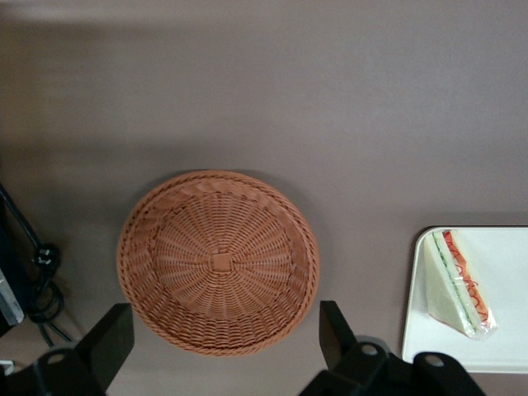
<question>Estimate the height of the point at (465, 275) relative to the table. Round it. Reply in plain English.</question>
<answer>Measured up from the table, the point at (465, 275) is at 0.04 m.</answer>
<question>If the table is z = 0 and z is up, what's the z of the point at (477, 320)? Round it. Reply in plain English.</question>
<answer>Relative to the table, the height of the point at (477, 320) is 0.09 m.</answer>
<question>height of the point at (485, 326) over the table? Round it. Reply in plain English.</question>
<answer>Relative to the table, the height of the point at (485, 326) is 0.10 m.</answer>
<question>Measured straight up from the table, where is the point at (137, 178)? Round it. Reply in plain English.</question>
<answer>The point at (137, 178) is 0.00 m above the table.</answer>
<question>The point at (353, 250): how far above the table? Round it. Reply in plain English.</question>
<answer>Measured up from the table, the point at (353, 250) is at 0.00 m.</answer>
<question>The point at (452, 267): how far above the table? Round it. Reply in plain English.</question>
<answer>Measured up from the table, the point at (452, 267) is at 0.03 m.</answer>
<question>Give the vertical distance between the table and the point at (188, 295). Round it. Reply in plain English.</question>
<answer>Measured up from the table, the point at (188, 295) is at 0.02 m.</answer>
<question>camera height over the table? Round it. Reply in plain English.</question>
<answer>The camera is 0.47 m above the table.</answer>
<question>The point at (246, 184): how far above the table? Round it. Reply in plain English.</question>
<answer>Measured up from the table, the point at (246, 184) is at 0.05 m.</answer>
